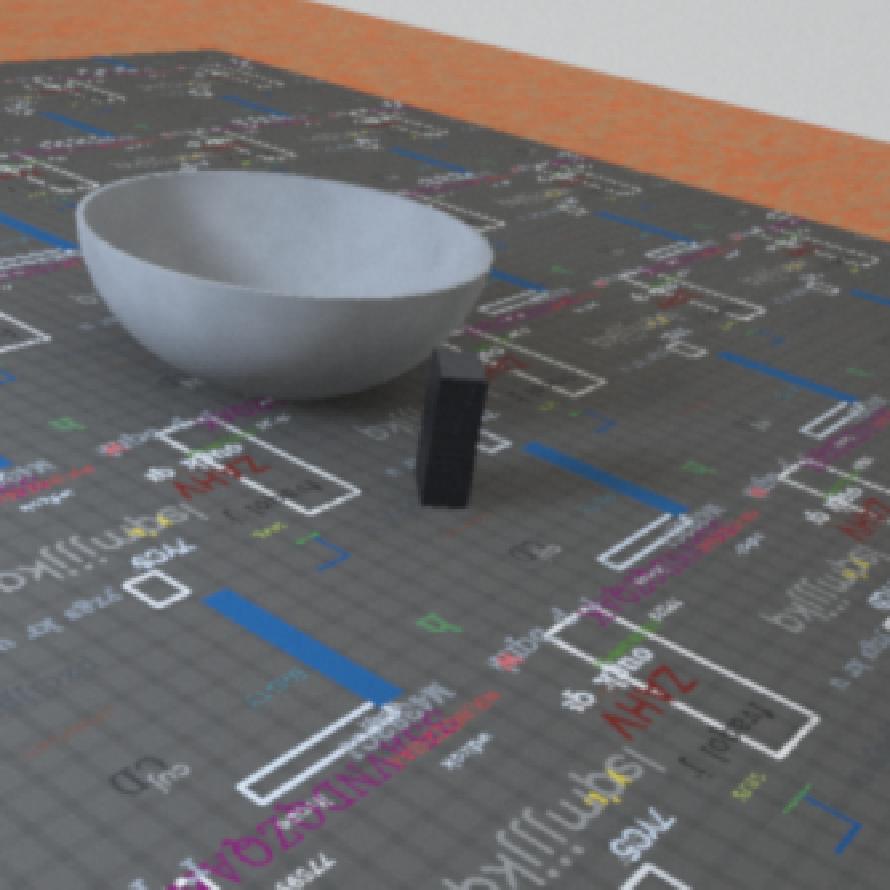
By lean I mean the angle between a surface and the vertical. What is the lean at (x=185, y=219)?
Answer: 22 deg.
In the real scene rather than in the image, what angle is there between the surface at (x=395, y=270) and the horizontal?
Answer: 58 deg.
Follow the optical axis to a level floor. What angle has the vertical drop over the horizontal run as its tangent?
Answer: 25 deg.
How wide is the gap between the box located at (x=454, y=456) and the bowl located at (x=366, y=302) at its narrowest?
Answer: 0.027 m.
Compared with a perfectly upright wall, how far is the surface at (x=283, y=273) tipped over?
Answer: 43 deg.
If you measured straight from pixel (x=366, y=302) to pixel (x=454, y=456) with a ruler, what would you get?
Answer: 0.074 m.
